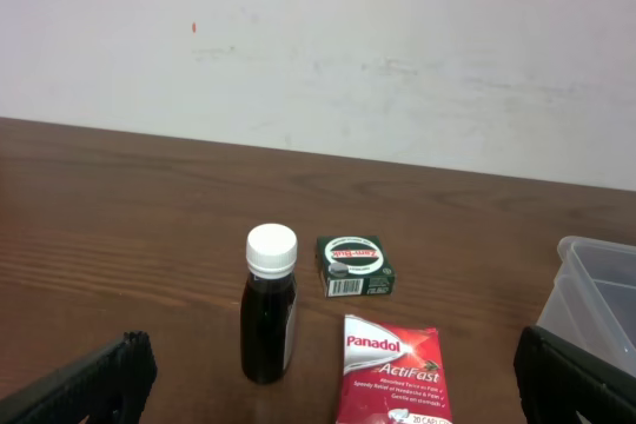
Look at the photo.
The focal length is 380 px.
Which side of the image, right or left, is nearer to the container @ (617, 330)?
Right.

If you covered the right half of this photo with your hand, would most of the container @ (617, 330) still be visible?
No.

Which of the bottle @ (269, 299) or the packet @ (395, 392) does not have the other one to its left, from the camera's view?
The bottle.

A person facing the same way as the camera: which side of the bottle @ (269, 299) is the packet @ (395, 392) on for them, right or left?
Right.

